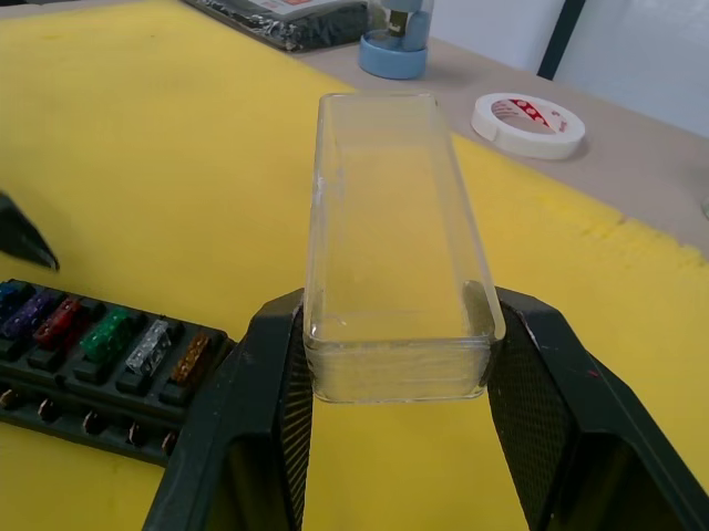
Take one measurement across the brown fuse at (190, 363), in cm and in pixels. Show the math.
Physical span ≈ 2.1 cm
Endpoints: (178, 383), (208, 335)
Span in pixels = sqrt((208 - 178)^2 + (383 - 335)^2) = 57 px
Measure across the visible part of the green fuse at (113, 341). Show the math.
Physical span ≈ 1.2 cm
Endpoints: (98, 325), (122, 350)
Span in pixels = sqrt((122 - 98)^2 + (350 - 325)^2) = 35 px
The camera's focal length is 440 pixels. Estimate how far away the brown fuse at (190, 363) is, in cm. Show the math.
Distance from the camera = focal length * physical span / span in pixels = 440 * 2.1 / 57 = 16.2 cm
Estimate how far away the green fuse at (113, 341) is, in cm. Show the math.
Distance from the camera = focal length * physical span / span in pixels = 440 * 1.2 / 35 = 15.1 cm
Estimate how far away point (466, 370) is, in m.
0.078
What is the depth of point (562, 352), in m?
0.067
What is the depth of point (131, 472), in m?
0.149
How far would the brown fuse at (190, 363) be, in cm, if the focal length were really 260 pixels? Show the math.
Distance from the camera = focal length * physical span / span in pixels = 260 * 2.1 / 57 = 9.6 cm
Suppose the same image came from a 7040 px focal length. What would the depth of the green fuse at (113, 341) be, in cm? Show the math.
Distance from the camera = focal length * physical span / span in pixels = 7040 * 1.2 / 35 = 241.4 cm
